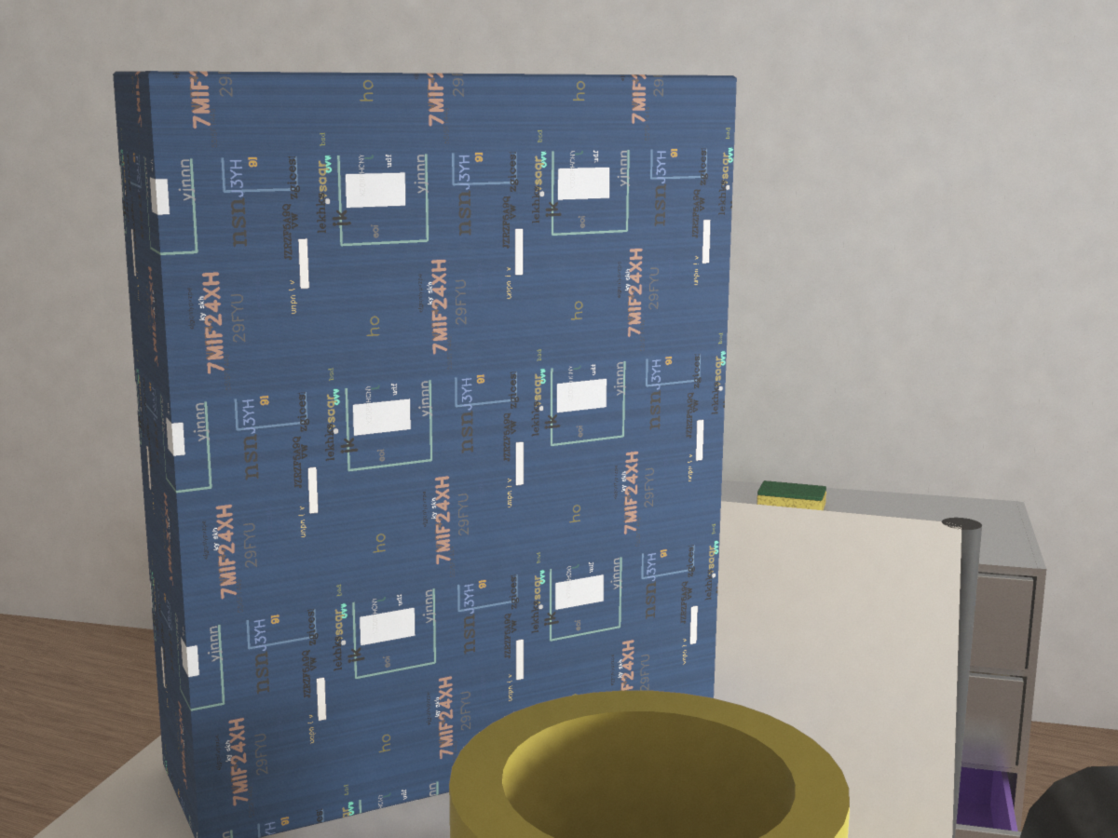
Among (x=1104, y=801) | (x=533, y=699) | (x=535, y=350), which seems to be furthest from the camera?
(x=1104, y=801)

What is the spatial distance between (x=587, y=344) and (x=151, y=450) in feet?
0.45

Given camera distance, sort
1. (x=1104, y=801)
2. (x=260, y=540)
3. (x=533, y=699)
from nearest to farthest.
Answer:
(x=260, y=540) → (x=533, y=699) → (x=1104, y=801)

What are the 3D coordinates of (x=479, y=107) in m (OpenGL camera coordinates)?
(-0.023, 0.090, -0.389)

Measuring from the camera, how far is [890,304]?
9.446 ft

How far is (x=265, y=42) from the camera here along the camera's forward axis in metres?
3.05

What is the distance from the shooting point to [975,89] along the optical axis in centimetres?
273.9

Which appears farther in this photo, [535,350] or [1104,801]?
[1104,801]

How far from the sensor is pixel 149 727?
296.9 cm

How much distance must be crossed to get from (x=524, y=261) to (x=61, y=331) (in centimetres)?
319.0

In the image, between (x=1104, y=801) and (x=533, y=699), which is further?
(x=1104, y=801)

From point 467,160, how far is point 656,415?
0.11 metres

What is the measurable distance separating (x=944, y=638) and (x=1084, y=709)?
269.1 cm

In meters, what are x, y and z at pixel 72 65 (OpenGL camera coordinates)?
(-1.144, 0.831, -3.172)

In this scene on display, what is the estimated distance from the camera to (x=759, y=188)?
2.88 m

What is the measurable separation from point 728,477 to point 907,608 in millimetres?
2470

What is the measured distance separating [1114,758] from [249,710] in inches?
111.89

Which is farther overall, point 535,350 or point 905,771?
point 905,771

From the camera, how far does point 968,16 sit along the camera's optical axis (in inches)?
106.67

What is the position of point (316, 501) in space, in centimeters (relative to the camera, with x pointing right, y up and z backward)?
(-7.1, -2.4, -39.3)

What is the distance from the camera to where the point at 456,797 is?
341mm

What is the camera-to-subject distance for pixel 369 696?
0.41 m

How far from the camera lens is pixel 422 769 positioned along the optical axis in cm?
43.0
